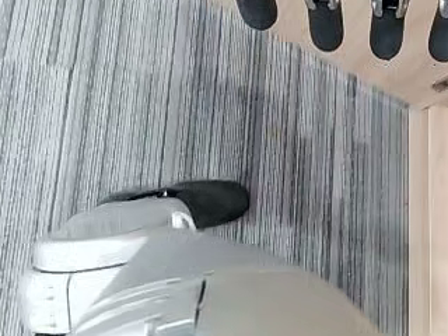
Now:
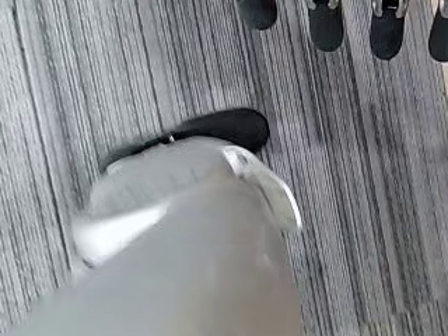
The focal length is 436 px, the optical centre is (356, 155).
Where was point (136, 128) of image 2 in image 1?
[138, 180]
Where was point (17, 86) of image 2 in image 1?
[53, 129]
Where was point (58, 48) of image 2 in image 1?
[95, 106]
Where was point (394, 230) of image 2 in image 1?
hidden
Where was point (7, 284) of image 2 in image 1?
out of view
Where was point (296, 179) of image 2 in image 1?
[260, 253]
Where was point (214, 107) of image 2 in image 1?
[208, 175]
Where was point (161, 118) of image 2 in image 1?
[161, 176]
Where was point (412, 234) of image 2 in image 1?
hidden
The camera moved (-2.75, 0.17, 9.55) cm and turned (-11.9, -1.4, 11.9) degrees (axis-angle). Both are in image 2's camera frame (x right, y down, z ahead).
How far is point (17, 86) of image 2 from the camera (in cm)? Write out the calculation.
Match in image 1: (53, 129)
Lens distortion: small
With the camera's turn undone = (53, 129) rotated by (11.9, 1.4, -11.9) degrees = (55, 101)
Parallax in x = 55 − 17 = 38 px
Pixels from centre = 55 − 356 = -301 px
Depth = (focal length × move right − pixels from centre × move ahead) / parallax = (436 × (-2.75) − (-301) × 9.55) / 38 = (-1199 − (-2874.55)) / 38 = 1675.55 / 38 = 44.1 cm
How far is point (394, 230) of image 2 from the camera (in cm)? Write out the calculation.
Match in image 1: hidden, so can't triangulate
Depth ≈ 61.0 cm
